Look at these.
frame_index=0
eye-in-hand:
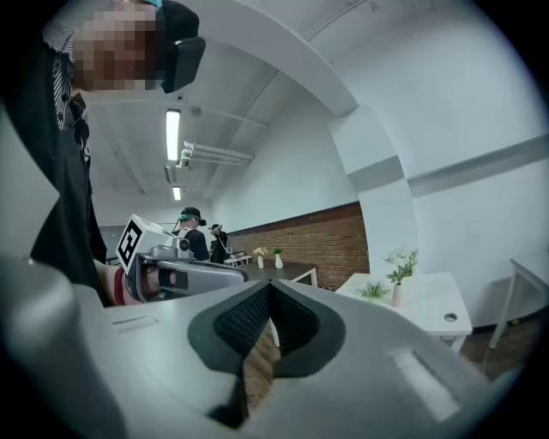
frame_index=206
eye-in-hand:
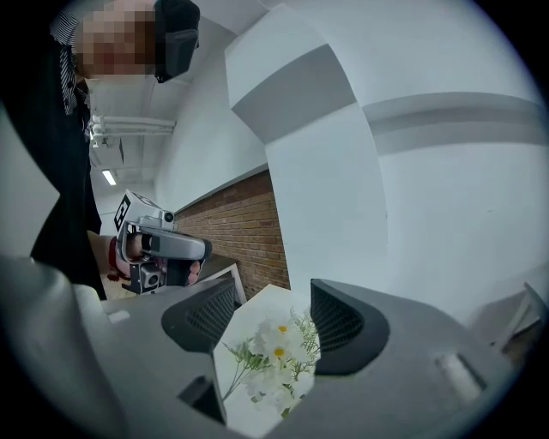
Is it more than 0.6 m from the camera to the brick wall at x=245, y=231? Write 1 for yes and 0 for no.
1

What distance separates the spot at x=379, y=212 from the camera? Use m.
0.33

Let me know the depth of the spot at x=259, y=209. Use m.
0.91

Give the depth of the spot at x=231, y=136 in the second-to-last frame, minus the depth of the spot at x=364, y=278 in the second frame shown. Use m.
1.77

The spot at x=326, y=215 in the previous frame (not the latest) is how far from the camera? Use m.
1.48

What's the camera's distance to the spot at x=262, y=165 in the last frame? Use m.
0.66

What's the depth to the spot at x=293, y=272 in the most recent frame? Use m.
0.58

